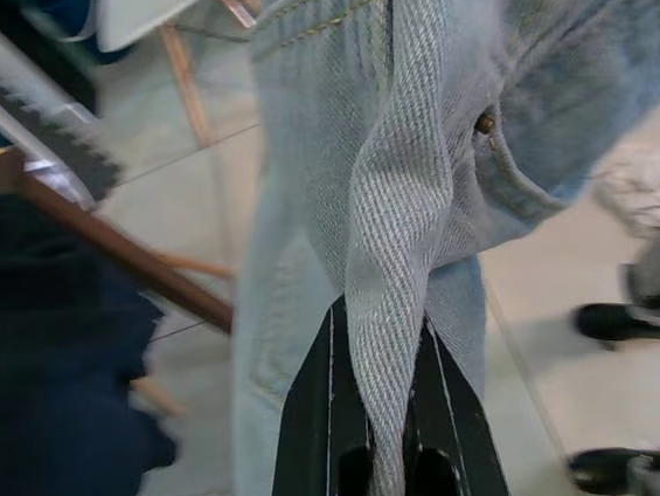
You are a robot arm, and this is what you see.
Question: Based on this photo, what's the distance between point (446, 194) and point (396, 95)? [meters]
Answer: It comes to 0.018 m.

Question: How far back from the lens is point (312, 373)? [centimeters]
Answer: Roughly 7.5 cm from the viewpoint.

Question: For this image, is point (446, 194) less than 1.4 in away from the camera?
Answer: no

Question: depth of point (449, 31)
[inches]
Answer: The camera is 2.9 in from point (449, 31).

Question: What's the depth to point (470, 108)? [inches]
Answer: It's 3.6 in away.

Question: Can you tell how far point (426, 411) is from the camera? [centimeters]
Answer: It's 6.9 cm away.

